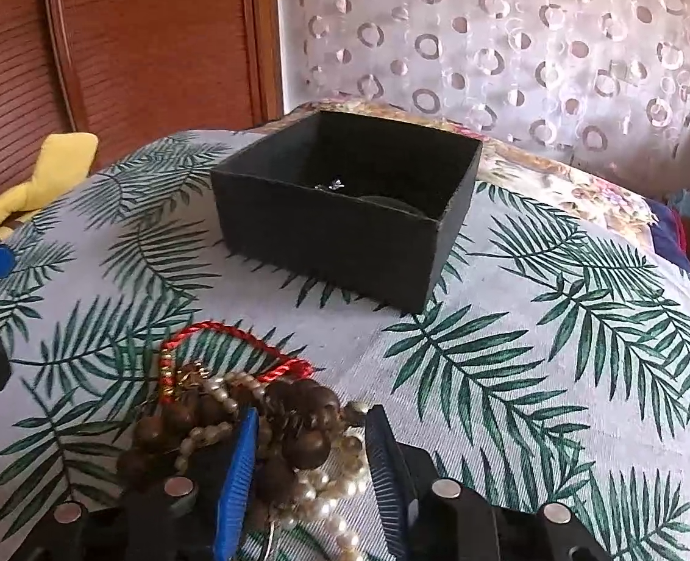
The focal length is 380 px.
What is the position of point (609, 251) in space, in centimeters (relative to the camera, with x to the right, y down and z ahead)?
(21.2, -3.0, 24.6)

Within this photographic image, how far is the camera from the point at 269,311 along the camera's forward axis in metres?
0.190

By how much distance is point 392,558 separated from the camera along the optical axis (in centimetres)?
10.2

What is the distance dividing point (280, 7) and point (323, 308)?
237.2 centimetres

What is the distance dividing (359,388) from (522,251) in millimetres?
156

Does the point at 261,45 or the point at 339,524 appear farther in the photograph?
the point at 261,45

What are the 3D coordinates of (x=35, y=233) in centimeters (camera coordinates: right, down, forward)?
(-28.7, -5.4, 26.3)

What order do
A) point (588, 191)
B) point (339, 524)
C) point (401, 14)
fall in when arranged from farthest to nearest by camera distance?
point (401, 14) → point (588, 191) → point (339, 524)

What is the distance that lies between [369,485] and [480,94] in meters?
2.059

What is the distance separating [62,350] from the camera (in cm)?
16.5

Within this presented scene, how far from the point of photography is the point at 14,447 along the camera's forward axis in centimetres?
11.6

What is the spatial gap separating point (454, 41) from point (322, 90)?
859mm

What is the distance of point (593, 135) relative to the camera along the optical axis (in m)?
1.536

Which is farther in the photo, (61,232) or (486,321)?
(61,232)

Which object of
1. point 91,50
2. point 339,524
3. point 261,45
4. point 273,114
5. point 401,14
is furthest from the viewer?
point 401,14

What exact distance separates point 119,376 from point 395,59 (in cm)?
212.4

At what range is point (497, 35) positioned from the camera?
1.485 metres

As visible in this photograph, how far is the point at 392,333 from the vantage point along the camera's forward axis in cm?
17.9

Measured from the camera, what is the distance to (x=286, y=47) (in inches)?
78.24

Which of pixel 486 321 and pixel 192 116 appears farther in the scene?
pixel 192 116

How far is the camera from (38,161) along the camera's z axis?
0.440 m

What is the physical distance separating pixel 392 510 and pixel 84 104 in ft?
3.254

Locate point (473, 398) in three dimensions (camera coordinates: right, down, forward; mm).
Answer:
(57, 50, 152)
